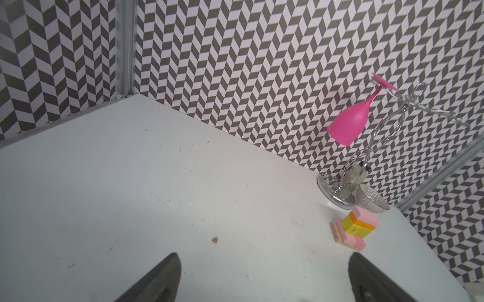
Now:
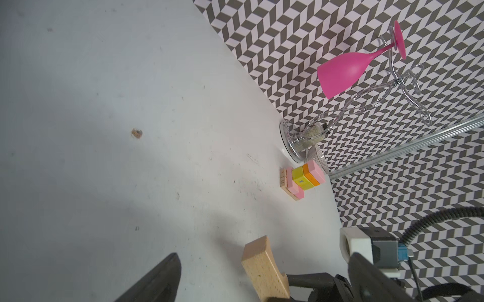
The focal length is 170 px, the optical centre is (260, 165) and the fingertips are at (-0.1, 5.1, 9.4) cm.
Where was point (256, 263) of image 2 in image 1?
out of view
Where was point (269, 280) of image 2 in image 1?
out of view
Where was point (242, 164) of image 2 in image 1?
[291, 234]
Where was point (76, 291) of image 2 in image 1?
out of view
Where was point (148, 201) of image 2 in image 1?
[229, 286]
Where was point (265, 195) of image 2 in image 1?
[321, 255]
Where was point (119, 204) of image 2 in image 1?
[214, 294]
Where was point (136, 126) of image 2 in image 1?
[213, 235]
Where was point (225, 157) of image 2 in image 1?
[275, 232]
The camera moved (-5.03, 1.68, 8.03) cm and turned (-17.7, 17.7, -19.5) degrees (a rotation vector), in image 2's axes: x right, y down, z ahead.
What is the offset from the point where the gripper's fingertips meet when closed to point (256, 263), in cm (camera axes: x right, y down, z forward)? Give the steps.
Same point in image 1: out of view, so can't triangulate
Depth by eye ≈ 17.7 cm
Right of the camera ≈ -0.6 cm
Down from the camera ≈ 9.6 cm
Offset = (right, down, depth) − fingertips = (-0.6, 9.6, 17.7) − (-0.1, 5.1, 9.4) = (-0.5, 4.5, 8.3) cm
Between the fingers? no
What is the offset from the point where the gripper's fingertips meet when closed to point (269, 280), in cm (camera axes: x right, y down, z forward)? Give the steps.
Same point in image 1: out of view, so can't triangulate
Depth by eye ≈ 17.9 cm
Right of the camera ≈ 0.8 cm
Down from the camera ≈ 11.3 cm
Offset = (right, down, depth) − fingertips = (0.8, 11.3, 17.9) − (-0.1, 5.1, 9.4) = (0.9, 6.2, 8.5) cm
Between the fingers? no
